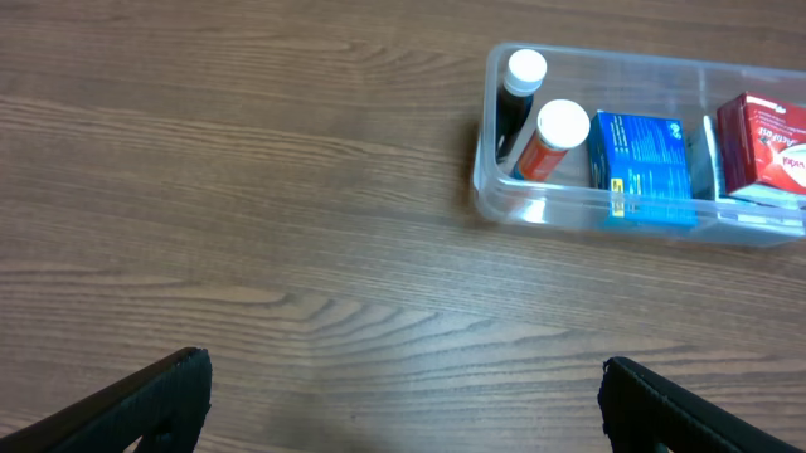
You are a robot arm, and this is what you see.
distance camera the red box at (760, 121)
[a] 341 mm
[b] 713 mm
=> [a] 341 mm
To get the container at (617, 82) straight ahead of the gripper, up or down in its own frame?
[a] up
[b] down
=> [a] up
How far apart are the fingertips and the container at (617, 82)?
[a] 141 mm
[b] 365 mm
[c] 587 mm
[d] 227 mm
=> [b] 365 mm
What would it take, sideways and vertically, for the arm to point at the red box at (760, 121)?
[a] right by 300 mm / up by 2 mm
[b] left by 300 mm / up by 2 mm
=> [a] right by 300 mm / up by 2 mm
